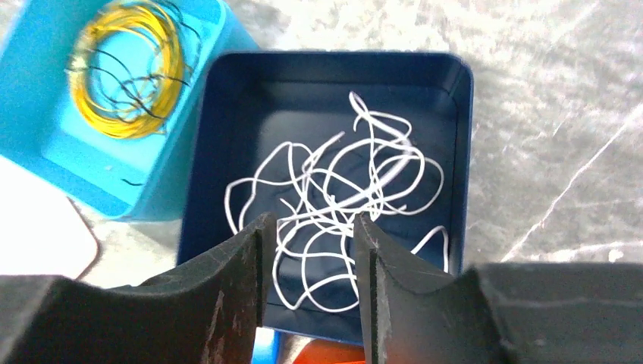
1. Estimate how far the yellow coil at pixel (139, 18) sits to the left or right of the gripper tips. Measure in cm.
Approximately 17.0 cm left.
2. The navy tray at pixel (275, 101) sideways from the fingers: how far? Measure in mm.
Roughly 39 mm left.
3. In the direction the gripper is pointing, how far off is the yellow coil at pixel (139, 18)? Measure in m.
I'd say 0.229 m.
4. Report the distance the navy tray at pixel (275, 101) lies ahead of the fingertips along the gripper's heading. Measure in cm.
Still 15.1 cm.
